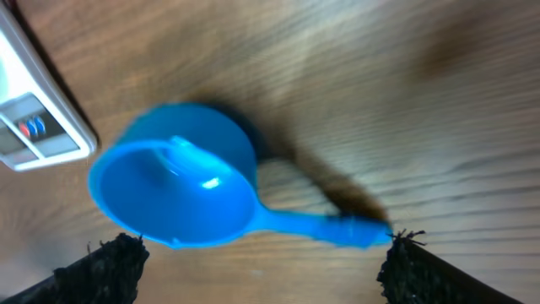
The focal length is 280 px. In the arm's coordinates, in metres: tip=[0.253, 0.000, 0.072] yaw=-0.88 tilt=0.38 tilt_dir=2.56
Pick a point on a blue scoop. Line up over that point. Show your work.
Blue scoop: pixel (173, 186)
Spot straight below the gripper: (317, 142)
Gap right in the picture ~ -0.088 m
Gap up in the picture ~ -0.035 m
Picture right, in the arm's axes = (cos(yaw), sin(yaw)) = (cos(-0.88), sin(-0.88)) = (0.637, -0.771)
Picture up, in the arm's axes = (-sin(yaw), cos(yaw)) = (0.771, 0.637)
Move = gap right * picture right + gap up * picture up = -0.088 * (0.637, -0.771) + (-0.035) * (0.771, 0.637) = (-0.083, 0.046) m
Goal = tip + move = (0.253, 0.000) + (-0.083, 0.046) = (0.170, 0.046) m
Distance to move = sqrt((-0.083)**2 + 0.046**2) = 0.095 m
Lined up before the move (within 0.02 m)? 0.095 >= 0.02, so no
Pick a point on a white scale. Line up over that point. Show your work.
White scale: pixel (47, 138)
Spot straight below the gripper: (317, 142)
Gap right in the picture ~ -0.230 m
Gap up in the picture ~ -0.034 m
Picture right, in the arm's axes = (cos(yaw), sin(yaw)) = (cos(-0.88), sin(-0.88)) = (0.637, -0.771)
Picture up, in the arm's axes = (-sin(yaw), cos(yaw)) = (0.771, 0.637)
Move = gap right * picture right + gap up * picture up = -0.230 * (0.637, -0.771) + (-0.034) * (0.771, 0.637) = (-0.173, 0.156) m
Goal = tip + move = (0.253, 0.000) + (-0.173, 0.156) = (0.080, 0.156) m
Distance to move = sqrt((-0.173)**2 + 0.156**2) = 0.233 m
Lined up before the move (within 0.02 m)? 0.233 >= 0.02, so no
